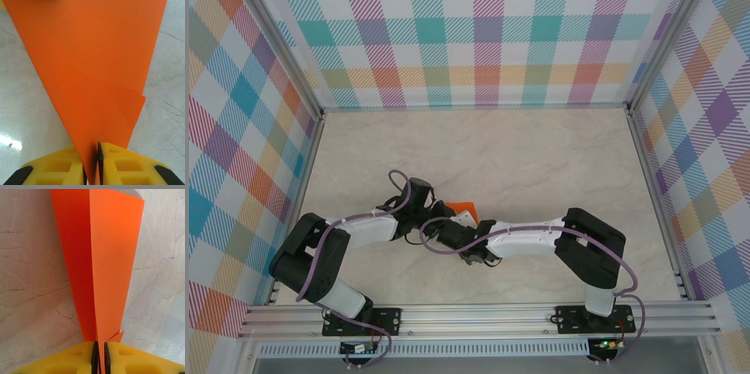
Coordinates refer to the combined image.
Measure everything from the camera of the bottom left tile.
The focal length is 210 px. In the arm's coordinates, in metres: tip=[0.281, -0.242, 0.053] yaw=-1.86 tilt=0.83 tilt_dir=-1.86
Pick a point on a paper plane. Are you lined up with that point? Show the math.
Paper plane: pixel (104, 253)
Where the gripper would land if lowered vertically: (52, 318)
Offset right in the image ≈ 0.031 m
Offset up in the image ≈ 0.034 m
Image right, in the arm's axes = (cos(yaw), sin(yaw)) = (cos(-1.86), sin(-1.86)) = (-0.285, -0.958)
Image up, in the arm's axes = (-sin(yaw), cos(yaw)) = (0.958, -0.285)
Move = offset right · image right + offset up · image up = 0.031 · (-0.285, -0.958) + 0.034 · (0.958, -0.285) = (0.024, -0.039) m
New position = tip + move = (0.281, -0.242) + (0.024, -0.039) = (0.305, -0.281) m
Length of the move = √(0.024² + (-0.039)²) = 0.046 m
Lined up (within 0.02 m)? 0.046 ≥ 0.02, so no
